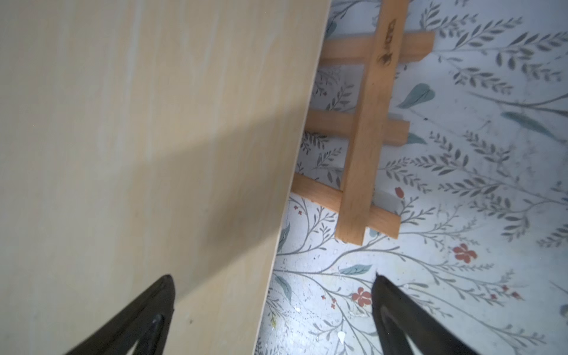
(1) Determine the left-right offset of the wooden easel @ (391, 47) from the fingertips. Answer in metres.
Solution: It's 0.093 metres right.
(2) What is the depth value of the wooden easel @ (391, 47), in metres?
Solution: It's roughly 0.162 metres from the lens.
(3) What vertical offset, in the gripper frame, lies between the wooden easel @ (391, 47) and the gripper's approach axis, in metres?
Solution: About 0.102 metres up.
